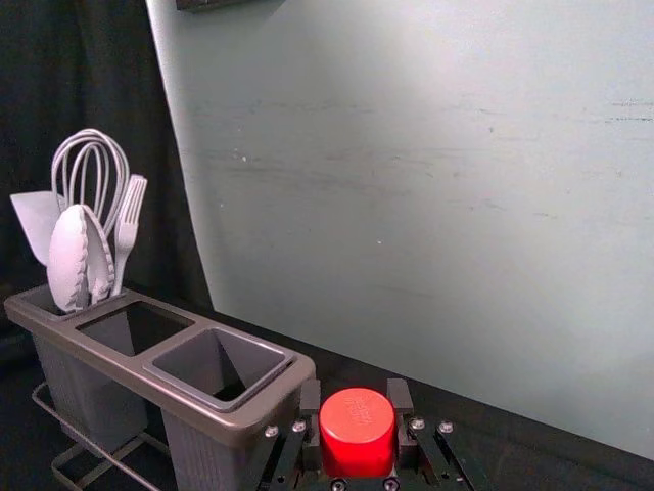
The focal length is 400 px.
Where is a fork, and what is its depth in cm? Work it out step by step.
Position in the image: (126, 230)
Endpoints: (112, 295), (137, 175)
Span in pixels = sqrt((137 - 112)^2 + (295 - 175)^2) = 123 px
Real span ≈ 8.6 cm
Distance from the camera = focal length * real span / span in pixels = 400 * 8.6 / 123 = 28.0 cm
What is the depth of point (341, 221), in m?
0.783
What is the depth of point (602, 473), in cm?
32.5
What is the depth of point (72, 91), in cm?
77.7
